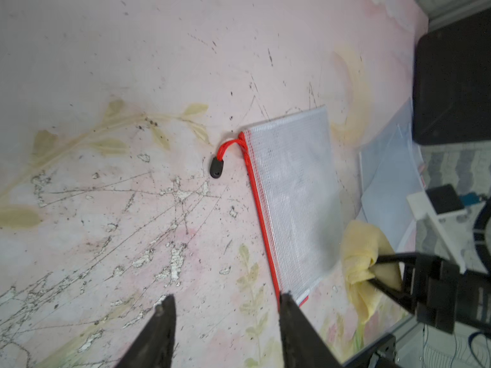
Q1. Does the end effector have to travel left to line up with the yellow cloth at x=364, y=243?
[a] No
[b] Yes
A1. a

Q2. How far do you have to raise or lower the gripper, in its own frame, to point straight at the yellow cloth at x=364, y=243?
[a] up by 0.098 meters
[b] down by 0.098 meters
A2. b

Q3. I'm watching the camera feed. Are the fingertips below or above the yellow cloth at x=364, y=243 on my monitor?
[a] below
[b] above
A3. a

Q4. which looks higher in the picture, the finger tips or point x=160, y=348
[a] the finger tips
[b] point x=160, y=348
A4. a

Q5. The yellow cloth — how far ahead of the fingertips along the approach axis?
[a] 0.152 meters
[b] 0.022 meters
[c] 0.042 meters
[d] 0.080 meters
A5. a

